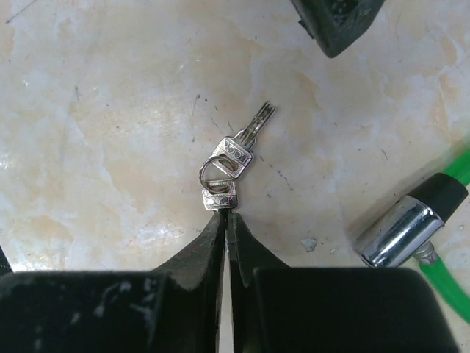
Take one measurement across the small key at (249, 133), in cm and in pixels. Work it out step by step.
Real size ≈ 4.1 cm
Edges: (221, 170), (272, 104)
Size in pixels = √((272 − 221)² + (170 − 104)²) = 83 px
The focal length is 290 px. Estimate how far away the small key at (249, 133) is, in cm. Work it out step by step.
Depth = focal length × real size ÷ size in pixels = 290 × 4.1 ÷ 83 = 14.3 cm
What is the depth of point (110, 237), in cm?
15.6
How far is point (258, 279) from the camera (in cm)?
4.1
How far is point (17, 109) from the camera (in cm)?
14.0
